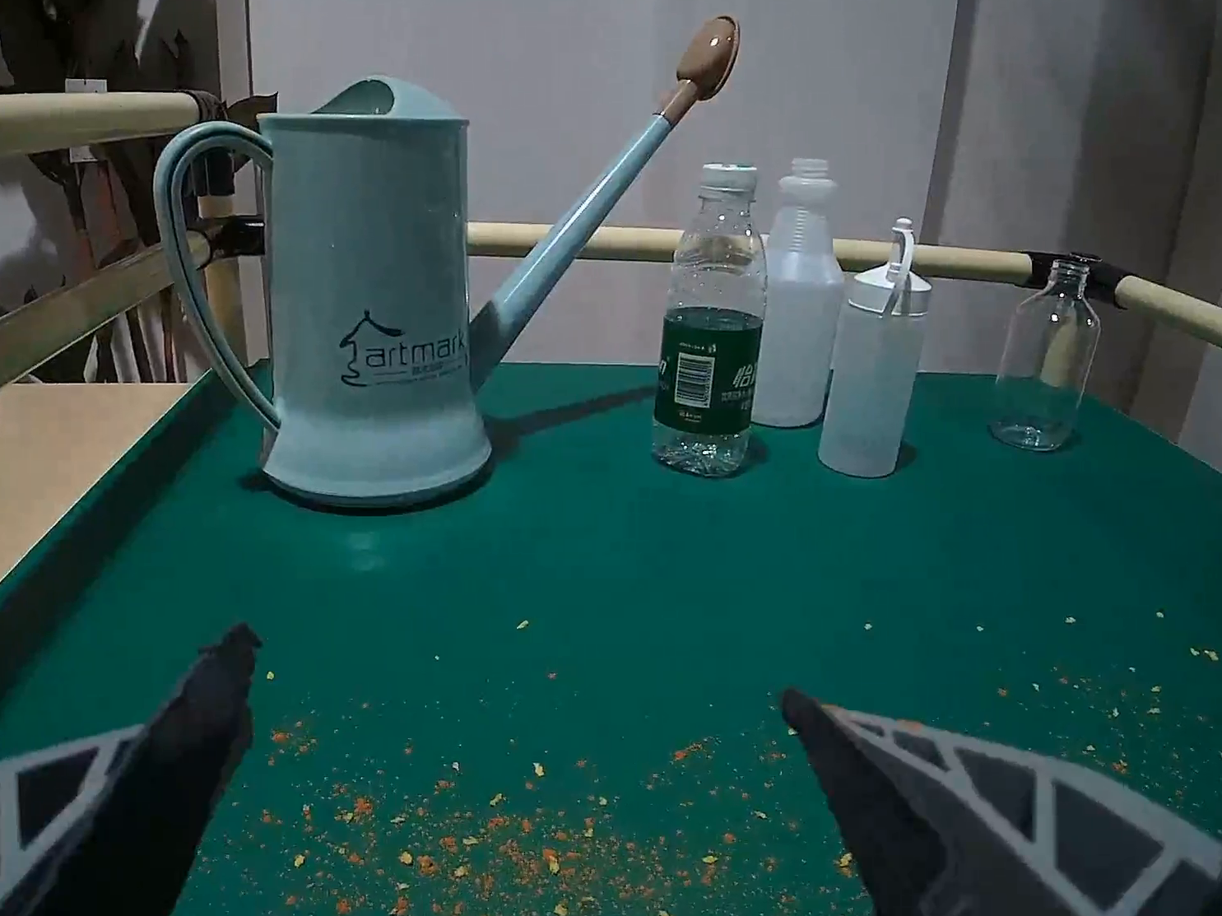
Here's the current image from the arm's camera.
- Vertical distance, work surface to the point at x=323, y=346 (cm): 9
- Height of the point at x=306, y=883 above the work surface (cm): 0
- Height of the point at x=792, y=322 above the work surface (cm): 8
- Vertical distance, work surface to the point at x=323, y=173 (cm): 18
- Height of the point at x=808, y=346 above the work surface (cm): 6
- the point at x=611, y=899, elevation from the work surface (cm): 0
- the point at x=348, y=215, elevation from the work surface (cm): 16
